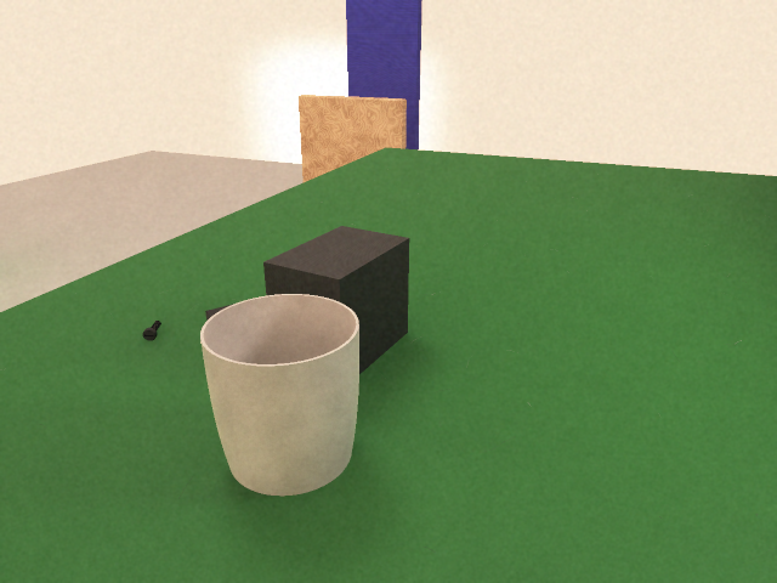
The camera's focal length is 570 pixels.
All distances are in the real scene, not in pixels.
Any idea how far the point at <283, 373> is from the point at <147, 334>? 259 millimetres.
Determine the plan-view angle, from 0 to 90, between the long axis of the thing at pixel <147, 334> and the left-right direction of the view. 88 degrees.
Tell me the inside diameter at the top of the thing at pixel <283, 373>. 87 millimetres.
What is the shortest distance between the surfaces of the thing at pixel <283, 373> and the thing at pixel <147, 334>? 163 millimetres.
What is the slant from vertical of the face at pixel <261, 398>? 1 degree.
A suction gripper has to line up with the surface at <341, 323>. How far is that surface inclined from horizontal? 90 degrees.
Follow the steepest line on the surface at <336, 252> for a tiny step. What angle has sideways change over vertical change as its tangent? 90 degrees.
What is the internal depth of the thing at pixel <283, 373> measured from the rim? 83 millimetres.
